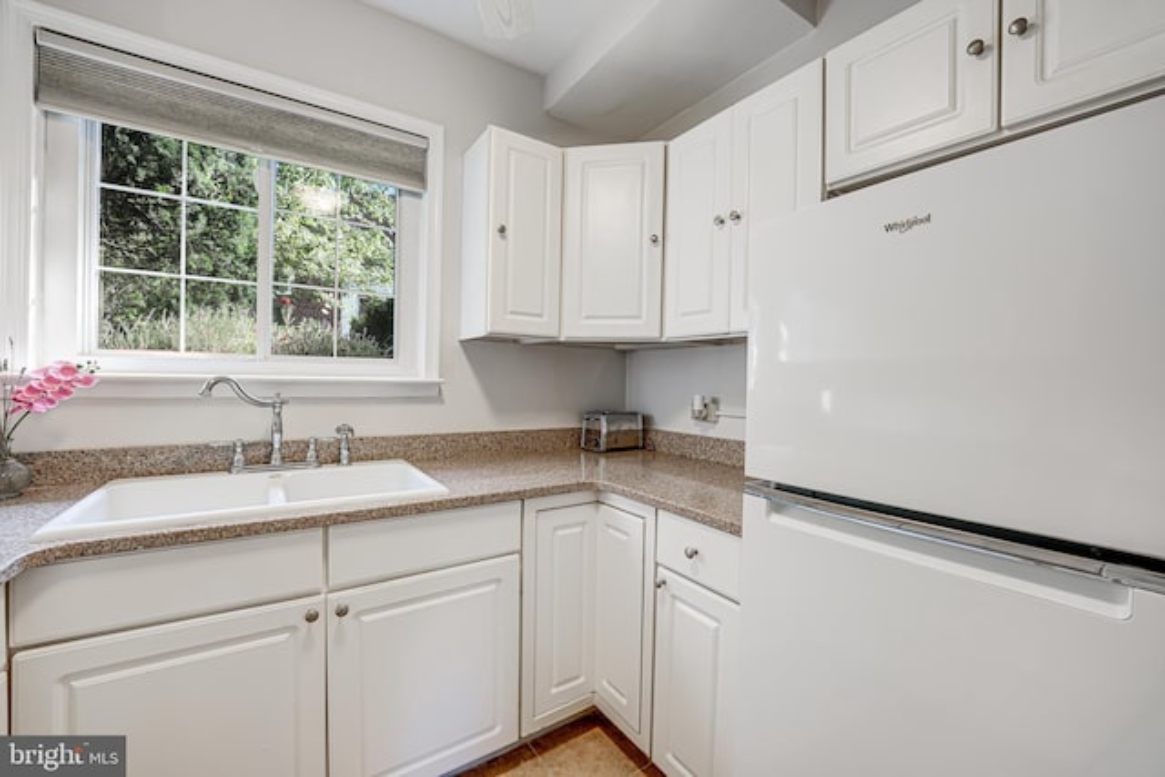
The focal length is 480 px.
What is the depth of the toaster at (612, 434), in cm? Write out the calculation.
Edges: (581, 431), (645, 431)
Actual size ≈ 28.9 cm
Size in the image = 645 - 581 = 64 px
Depth = focal length × actual size / size in the image = 480 × 28.9 / 64 = 216.8 cm
